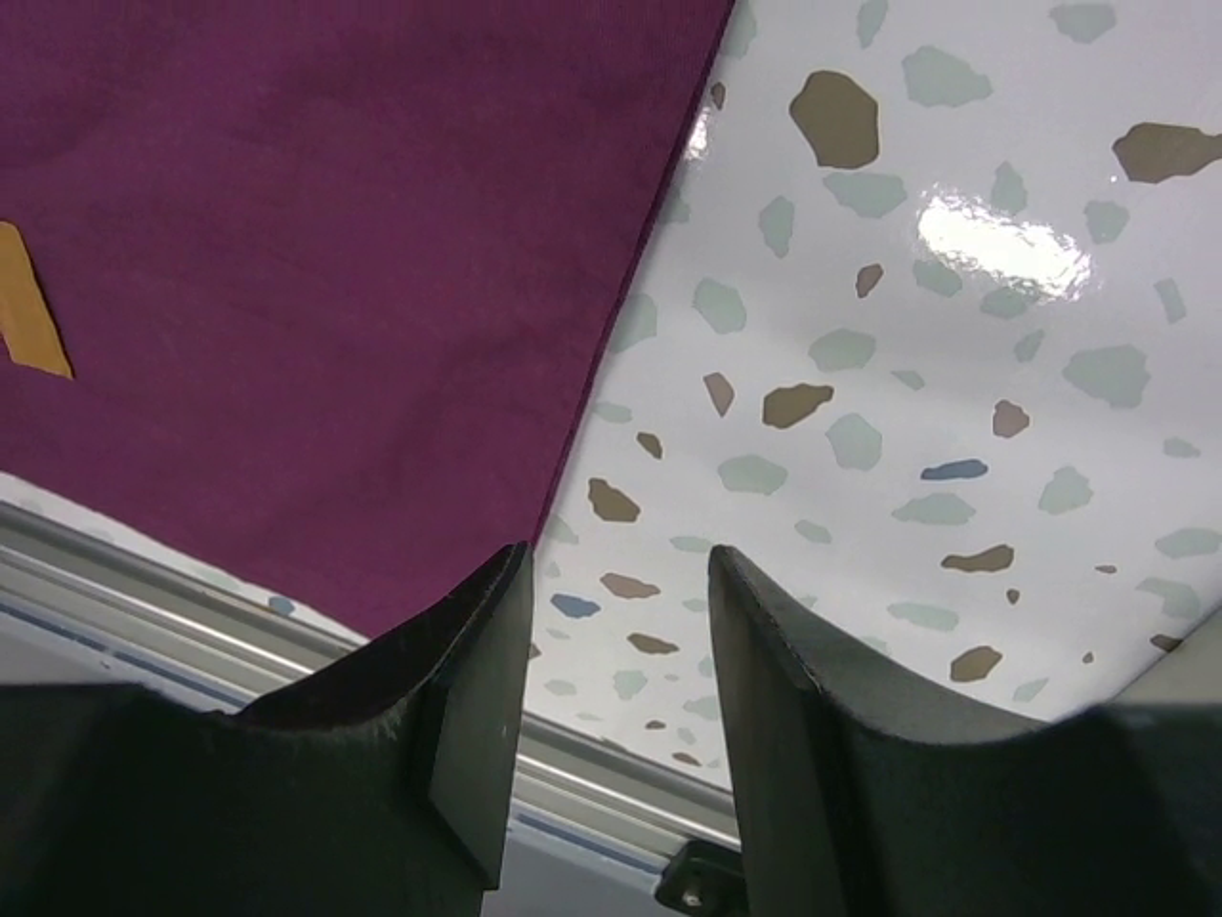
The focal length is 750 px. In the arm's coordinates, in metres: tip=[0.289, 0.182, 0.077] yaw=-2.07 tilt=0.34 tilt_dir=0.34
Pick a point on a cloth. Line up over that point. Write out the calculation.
Cloth: pixel (333, 234)
Spot straight below the gripper: (687, 385)
Error right in the image ≈ -0.096 m
Error up in the image ≈ 0.036 m
Image right, in the arm's axes = (cos(yaw), sin(yaw)) = (cos(-2.07), sin(-2.07)) = (-0.479, -0.878)
Image up, in the arm's axes = (-sin(yaw), cos(yaw)) = (0.878, -0.479)
Move = error right × image right + error up × image up = -0.096 × (-0.479, -0.878) + 0.036 × (0.878, -0.479) = (0.078, 0.067) m
New position = tip + move = (0.289, 0.182) + (0.078, 0.067) = (0.367, 0.249) m
Length of the move = √(0.078² + 0.067²) = 0.103 m
Lined up already (within 0.02 m)? 0.103 ≥ 0.02, so no
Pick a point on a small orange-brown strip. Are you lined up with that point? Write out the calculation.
Small orange-brown strip: pixel (27, 329)
Spot straight below the gripper: (687, 385)
Error right in the image ≈ -0.228 m
Error up in the image ≈ -0.010 m (as if seen from straight overhead; perspective puts the point's pixel above the landing spot)
Image right, in the arm's axes = (cos(yaw), sin(yaw)) = (cos(-2.07), sin(-2.07)) = (-0.479, -0.878)
Image up, in the arm's axes = (-sin(yaw), cos(yaw)) = (0.878, -0.479)
Move = error right × image right + error up × image up = -0.228 × (-0.479, -0.878) + (-0.010) × (0.878, -0.479) = (0.100, 0.205) m
New position = tip + move = (0.289, 0.182) + (0.100, 0.205) = (0.389, 0.387) m
Length of the move = √(0.100² + 0.205²) = 0.228 m
Lined up (within 0.02 m)? 0.228 ≥ 0.02, so no
